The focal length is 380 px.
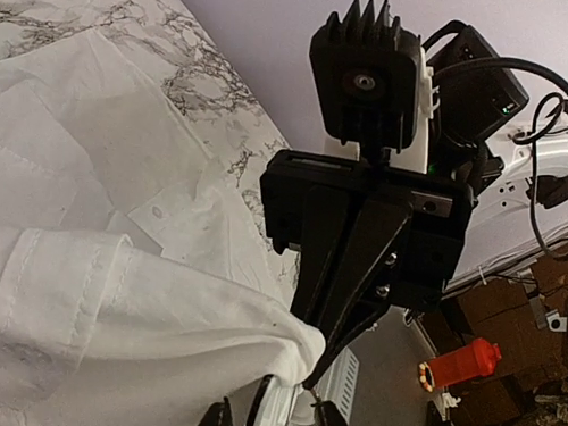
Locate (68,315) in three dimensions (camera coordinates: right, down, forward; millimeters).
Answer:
(-66, 31, 102)

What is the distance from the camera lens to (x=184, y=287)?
0.111 metres

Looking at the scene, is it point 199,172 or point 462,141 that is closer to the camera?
point 462,141

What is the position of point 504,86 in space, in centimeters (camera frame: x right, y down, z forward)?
(12.1, -6.9, 17.9)

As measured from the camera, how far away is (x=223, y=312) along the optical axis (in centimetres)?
11.1

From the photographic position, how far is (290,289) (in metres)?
0.497

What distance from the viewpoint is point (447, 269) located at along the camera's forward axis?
0.177m

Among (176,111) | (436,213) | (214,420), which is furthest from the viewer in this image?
(176,111)

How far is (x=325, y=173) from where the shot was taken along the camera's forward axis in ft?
0.565

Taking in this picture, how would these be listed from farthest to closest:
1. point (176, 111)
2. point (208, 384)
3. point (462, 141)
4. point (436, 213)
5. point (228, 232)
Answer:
point (176, 111)
point (228, 232)
point (462, 141)
point (436, 213)
point (208, 384)

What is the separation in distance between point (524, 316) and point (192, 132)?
2.409 meters

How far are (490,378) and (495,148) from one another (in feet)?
9.054

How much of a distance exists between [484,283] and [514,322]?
1.759 m

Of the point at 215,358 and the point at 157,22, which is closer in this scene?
the point at 215,358

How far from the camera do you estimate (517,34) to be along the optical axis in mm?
567

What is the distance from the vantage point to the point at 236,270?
42.0 cm

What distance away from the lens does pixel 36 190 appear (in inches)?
10.25

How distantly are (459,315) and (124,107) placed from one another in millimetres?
2286

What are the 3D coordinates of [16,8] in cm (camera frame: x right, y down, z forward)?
(-29.0, -22.7, 30.7)

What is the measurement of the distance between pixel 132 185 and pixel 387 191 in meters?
0.270

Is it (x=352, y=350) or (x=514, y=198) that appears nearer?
(x=514, y=198)

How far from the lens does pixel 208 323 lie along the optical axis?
11.0 cm

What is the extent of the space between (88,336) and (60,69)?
1.111 ft
